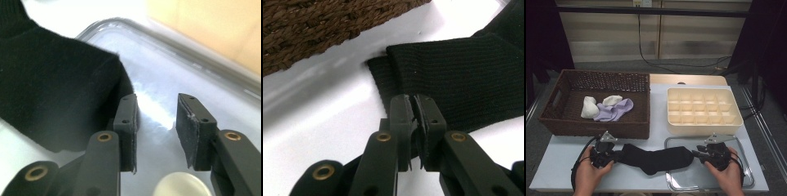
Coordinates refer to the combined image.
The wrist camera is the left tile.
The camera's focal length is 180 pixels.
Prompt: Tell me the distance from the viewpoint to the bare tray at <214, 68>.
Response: ~14.2 cm

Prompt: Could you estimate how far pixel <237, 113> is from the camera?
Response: ~12.5 cm

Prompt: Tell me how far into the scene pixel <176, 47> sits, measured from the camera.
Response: ~15.6 cm

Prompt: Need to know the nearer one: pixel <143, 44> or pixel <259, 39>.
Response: pixel <259, 39>

